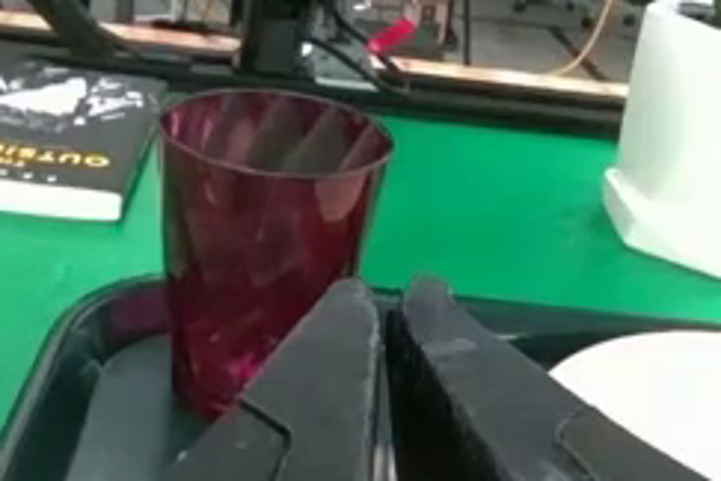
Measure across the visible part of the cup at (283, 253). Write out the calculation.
Actual size: about 7.4 cm
Opposite edges: (164, 253), (360, 253)
Apparent size = 360 - 164 = 196 px
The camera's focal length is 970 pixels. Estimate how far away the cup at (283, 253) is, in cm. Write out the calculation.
Depth = focal length * actual size / apparent size = 970 * 7.4 / 196 = 36.6 cm
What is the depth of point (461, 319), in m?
0.09
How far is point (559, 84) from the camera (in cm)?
86.4
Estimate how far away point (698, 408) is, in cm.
39.3
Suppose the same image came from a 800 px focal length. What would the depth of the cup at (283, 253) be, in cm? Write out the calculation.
Depth = focal length * actual size / apparent size = 800 * 7.4 / 196 = 30.2 cm
